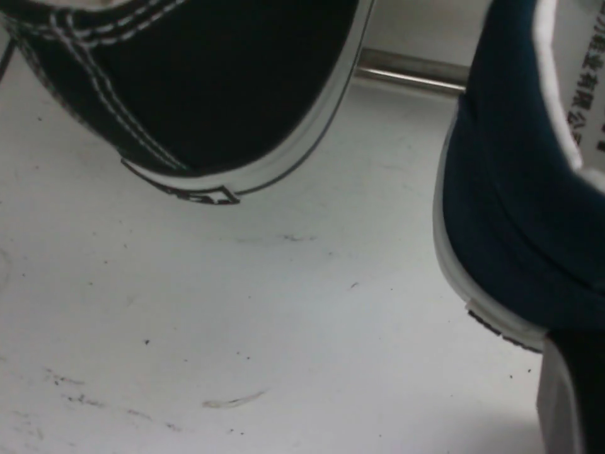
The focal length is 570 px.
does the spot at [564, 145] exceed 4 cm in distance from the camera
yes

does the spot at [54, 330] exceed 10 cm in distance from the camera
yes

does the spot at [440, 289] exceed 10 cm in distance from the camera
yes

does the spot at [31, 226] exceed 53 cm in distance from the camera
no

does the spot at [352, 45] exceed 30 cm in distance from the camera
no

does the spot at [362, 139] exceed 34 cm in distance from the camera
no

